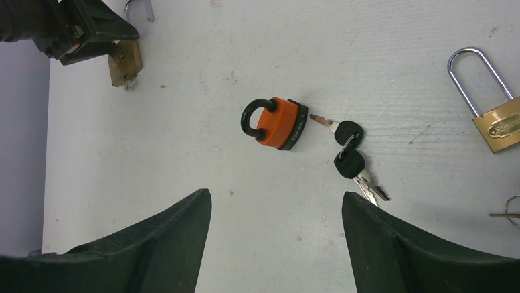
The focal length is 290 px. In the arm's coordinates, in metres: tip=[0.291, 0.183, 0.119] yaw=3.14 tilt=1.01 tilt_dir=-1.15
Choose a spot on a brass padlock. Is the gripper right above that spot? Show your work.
Brass padlock: pixel (509, 124)
Going straight down, the gripper lands at: (351, 183)
Error right in the picture ≈ 0.106 m
Error up in the picture ≈ 0.041 m
Picture right, in the arm's axes = (cos(yaw), sin(yaw)) = (cos(3.14), sin(3.14)) = (-1.000, 0.002)
Picture up, in the arm's axes = (-sin(yaw), cos(yaw)) = (-0.002, -1.000)
Move = error right × picture right + error up × picture up = 0.106 × (-1.000, 0.002) + 0.041 × (-0.002, -1.000) = (-0.106, -0.041) m
Goal = tip + move = (0.291, 0.183) + (-0.106, -0.041) = (0.185, 0.142) m
Length of the move = √((-0.106)² + (-0.041)²) = 0.114 m
Lined up (within 0.02 m)? 0.114 ≥ 0.02, so no
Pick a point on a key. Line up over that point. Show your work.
Key: pixel (349, 164)
Going straight down, the gripper lands at: (351, 183)
Error right in the picture ≈ 0.001 m
Error up in the picture ≈ 0.015 m
Picture right, in the arm's axes = (cos(yaw), sin(yaw)) = (cos(3.14), sin(3.14)) = (-1.000, 0.002)
Picture up, in the arm's axes = (-sin(yaw), cos(yaw)) = (-0.002, -1.000)
Move = error right × picture right + error up × picture up = 0.001 × (-1.000, 0.002) + 0.015 × (-0.002, -1.000) = (-0.001, -0.015) m
Goal = tip + move = (0.291, 0.183) + (-0.001, -0.015) = (0.290, 0.168) m
Length of the move = √((-0.001)² + (-0.015)²) = 0.015 m
Lined up before the move (within 0.02 m)? 0.015 < 0.02, so yes
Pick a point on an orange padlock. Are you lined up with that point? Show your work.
Orange padlock: pixel (276, 133)
Going straight down, the gripper lands at: (351, 183)
Error right in the picture ≈ -0.055 m
Error up in the picture ≈ 0.042 m
Picture right, in the arm's axes = (cos(yaw), sin(yaw)) = (cos(3.14), sin(3.14)) = (-1.000, 0.002)
Picture up, in the arm's axes = (-sin(yaw), cos(yaw)) = (-0.002, -1.000)
Move = error right × picture right + error up × picture up = -0.055 × (-1.000, 0.002) + 0.042 × (-0.002, -1.000) = (0.055, -0.042) m
Goal = tip + move = (0.291, 0.183) + (0.055, -0.042) = (0.346, 0.141) m
Length of the move = √(0.055² + (-0.042)²) = 0.069 m
Lined up (within 0.02 m)? 0.069 ≥ 0.02, so no
